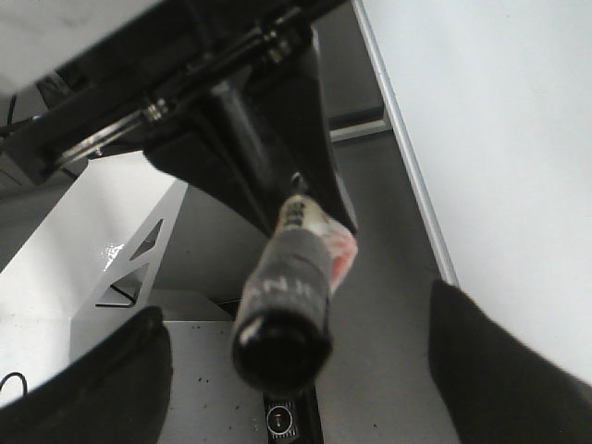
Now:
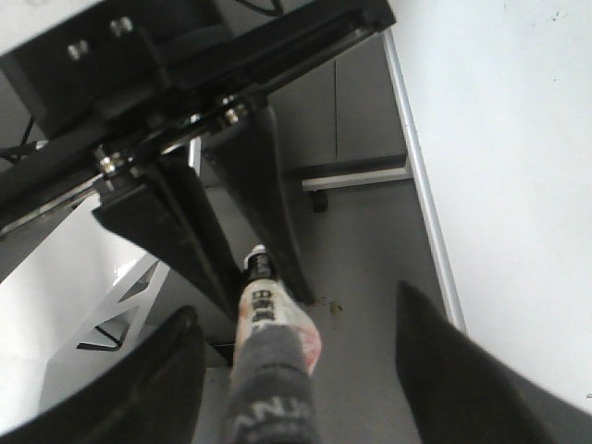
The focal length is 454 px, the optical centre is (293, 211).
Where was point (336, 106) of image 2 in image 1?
hidden
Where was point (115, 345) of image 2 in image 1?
[129, 303]
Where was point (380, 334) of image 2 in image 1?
[372, 279]
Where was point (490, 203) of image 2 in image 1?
[459, 137]
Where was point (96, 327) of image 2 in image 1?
[111, 286]
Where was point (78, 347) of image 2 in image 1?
[96, 305]
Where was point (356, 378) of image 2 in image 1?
[353, 321]
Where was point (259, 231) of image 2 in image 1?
moved
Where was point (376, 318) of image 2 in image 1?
[366, 265]
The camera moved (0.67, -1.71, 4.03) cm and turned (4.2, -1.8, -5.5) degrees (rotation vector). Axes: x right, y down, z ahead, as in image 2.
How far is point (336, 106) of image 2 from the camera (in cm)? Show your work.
Same point in image 1: hidden, so can't triangulate
Estimated depth ≈ 102.0 cm
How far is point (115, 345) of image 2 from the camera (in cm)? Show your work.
Same point in image 1: (129, 303)
Lens distortion: small
Without the rotation = (129, 303) rotated by (-4.2, 1.8, 5.5) degrees = (133, 321)
Parallax in y = 321 - 345 = -24 px
Pixels from centre = 321 - 211 = 110 px
Depth = (focal length * move down - pixels from centre * move ahead) / parallax = (454 * (-1.71) - 110 * 4.03) / (-24) = (-776.34 - 443.3) / (-24) = -1219.64 / (-24) = 50.8 cm
